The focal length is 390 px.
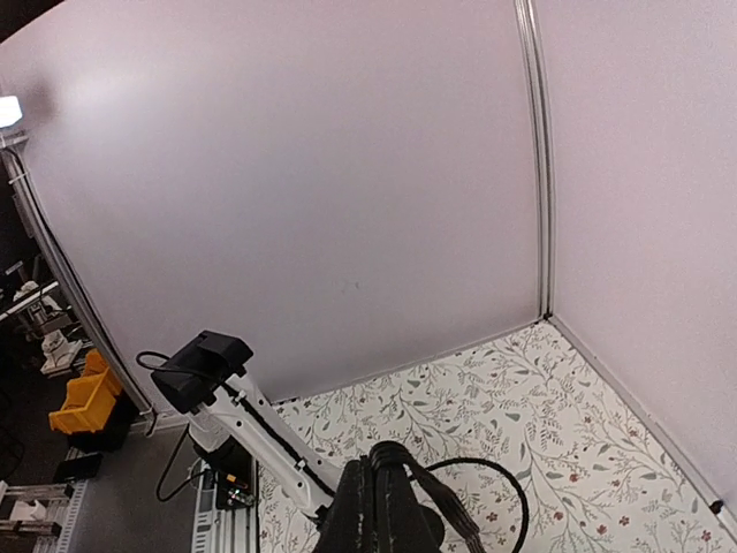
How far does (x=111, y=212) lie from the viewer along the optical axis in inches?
25.22

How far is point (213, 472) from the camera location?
0.681m

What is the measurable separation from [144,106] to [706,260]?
3.013 ft

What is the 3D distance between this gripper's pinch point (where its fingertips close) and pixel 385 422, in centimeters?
68.2

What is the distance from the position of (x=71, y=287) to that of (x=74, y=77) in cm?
42.2

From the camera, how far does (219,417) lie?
1.201 feet

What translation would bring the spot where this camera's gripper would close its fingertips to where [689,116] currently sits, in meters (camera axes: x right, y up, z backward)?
(0.410, 0.254, -0.268)

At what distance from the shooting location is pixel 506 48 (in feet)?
2.103

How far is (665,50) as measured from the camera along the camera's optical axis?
0.354 metres

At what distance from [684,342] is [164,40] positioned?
0.985 metres

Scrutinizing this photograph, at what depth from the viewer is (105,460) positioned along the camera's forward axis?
2.419 feet

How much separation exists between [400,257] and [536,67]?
47.6 centimetres

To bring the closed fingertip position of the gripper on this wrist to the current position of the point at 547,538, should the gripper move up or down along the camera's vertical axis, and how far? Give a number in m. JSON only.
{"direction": "down", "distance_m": 0.340}

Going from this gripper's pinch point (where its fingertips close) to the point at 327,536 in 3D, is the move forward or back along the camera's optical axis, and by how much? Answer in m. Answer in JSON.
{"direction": "back", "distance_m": 0.032}

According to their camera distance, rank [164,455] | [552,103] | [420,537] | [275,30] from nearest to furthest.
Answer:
[420,537] → [275,30] → [552,103] → [164,455]

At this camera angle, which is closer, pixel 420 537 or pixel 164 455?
pixel 420 537

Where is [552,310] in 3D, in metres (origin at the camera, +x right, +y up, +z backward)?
(0.454, -0.091, -0.905)

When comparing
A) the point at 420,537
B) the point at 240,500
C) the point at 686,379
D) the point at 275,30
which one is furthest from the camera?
the point at 240,500

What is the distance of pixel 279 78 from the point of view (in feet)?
1.983

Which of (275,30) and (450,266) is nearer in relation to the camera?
(275,30)

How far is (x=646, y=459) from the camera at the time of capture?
0.498 meters

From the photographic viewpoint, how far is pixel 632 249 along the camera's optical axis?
0.560 m

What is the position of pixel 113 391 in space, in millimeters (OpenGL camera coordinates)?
(-638, -291, -804)

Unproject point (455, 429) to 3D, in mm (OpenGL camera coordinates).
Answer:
(159, -288, -681)

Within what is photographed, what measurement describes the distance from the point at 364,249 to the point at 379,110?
10.72 inches

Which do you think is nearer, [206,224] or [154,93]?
[154,93]

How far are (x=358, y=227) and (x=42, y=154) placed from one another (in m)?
0.663
